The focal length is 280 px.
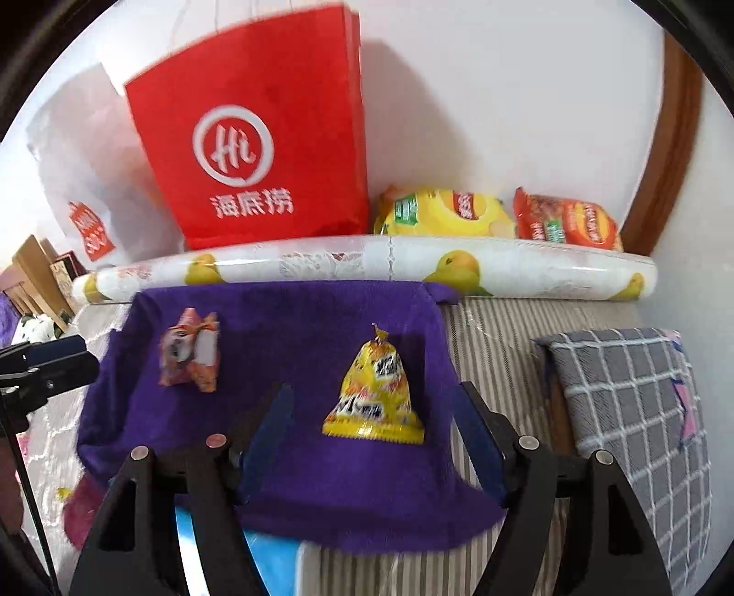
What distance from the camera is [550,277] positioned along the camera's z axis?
239 mm

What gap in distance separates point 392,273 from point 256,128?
0.176m

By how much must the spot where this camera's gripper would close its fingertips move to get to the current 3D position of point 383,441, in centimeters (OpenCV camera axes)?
(0.6, 5.6, 5.7)

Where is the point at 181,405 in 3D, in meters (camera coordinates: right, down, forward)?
(-0.172, 0.084, 0.202)

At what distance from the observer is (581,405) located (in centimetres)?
15.9

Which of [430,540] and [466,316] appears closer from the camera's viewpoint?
[430,540]

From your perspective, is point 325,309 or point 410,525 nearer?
point 410,525

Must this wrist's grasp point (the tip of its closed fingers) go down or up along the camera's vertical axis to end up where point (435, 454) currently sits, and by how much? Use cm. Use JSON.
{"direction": "down", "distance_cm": 5.6}

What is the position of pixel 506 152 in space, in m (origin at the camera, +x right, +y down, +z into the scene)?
(0.176, -0.209, 0.299)

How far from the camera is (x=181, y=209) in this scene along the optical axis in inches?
9.94

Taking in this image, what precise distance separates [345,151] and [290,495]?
0.891 feet

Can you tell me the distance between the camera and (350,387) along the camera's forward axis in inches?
7.40

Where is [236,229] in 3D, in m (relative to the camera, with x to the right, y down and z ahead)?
(-0.149, -0.091, 0.277)

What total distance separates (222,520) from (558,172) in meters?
0.467

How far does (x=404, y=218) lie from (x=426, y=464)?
9.30 inches

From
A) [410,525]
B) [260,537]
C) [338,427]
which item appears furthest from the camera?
[338,427]

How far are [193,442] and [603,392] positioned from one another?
33.8cm

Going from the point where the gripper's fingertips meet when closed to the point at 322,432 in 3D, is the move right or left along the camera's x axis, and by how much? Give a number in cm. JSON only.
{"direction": "left", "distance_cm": 3.8}

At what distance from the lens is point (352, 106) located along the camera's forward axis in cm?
18.2

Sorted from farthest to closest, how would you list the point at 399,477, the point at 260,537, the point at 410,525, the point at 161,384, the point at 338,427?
the point at 161,384, the point at 338,427, the point at 399,477, the point at 410,525, the point at 260,537

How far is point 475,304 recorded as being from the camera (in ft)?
0.908

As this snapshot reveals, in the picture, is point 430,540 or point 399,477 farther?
point 399,477

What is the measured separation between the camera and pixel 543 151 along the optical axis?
0.939ft

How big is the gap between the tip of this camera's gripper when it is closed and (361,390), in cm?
5.3

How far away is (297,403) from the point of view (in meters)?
0.209

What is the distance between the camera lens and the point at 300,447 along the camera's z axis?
0.186m
